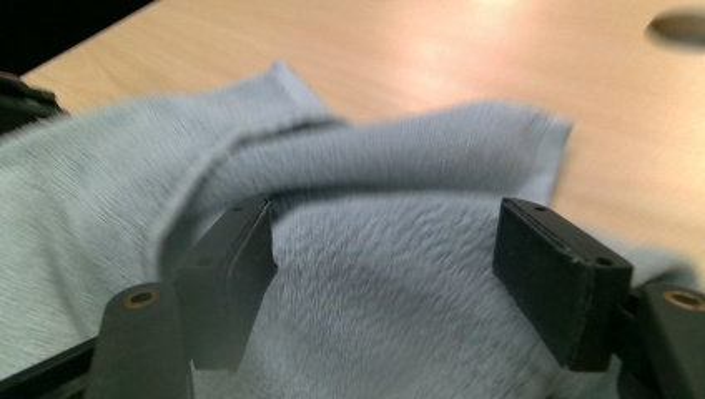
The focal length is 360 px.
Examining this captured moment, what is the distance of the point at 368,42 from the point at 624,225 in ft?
0.761

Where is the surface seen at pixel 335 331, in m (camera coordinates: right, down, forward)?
(-0.006, 0.051, 0.139)

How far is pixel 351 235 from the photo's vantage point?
5.60 inches

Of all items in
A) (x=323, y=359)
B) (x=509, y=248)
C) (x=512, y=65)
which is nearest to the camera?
(x=509, y=248)

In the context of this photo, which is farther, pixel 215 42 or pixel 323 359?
pixel 215 42

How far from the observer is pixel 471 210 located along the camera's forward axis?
0.433 feet

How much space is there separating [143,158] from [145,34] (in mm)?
295

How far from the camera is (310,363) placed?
0.140 m

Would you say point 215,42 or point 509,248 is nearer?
point 509,248

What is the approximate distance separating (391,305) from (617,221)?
121 mm

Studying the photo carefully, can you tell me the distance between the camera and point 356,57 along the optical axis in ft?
0.975

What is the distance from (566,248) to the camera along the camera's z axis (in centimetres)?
7.4

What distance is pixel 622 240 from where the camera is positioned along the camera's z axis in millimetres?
164

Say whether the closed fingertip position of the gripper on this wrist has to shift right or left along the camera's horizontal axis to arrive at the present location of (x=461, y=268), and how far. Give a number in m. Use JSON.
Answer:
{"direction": "right", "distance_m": 0.029}

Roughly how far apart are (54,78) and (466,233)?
467 mm

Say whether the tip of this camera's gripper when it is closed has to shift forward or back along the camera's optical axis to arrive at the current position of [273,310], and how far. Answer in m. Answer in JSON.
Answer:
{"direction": "forward", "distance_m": 0.032}

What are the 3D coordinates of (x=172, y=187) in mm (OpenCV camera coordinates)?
(-94, -6, 189)

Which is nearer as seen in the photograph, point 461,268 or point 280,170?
point 461,268

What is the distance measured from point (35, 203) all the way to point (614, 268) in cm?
25.8

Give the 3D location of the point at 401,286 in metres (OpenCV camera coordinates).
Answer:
(0.018, 0.032, 0.132)

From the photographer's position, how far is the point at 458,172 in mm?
171

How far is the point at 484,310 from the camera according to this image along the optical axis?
0.388 ft

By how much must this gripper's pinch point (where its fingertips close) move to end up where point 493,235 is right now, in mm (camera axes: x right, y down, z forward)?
(40, 6, 13)

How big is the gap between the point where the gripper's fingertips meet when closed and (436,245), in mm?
31

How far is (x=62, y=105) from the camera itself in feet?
1.141

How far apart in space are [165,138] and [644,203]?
0.256 meters

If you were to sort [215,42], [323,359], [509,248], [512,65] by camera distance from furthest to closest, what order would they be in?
[215,42]
[512,65]
[323,359]
[509,248]
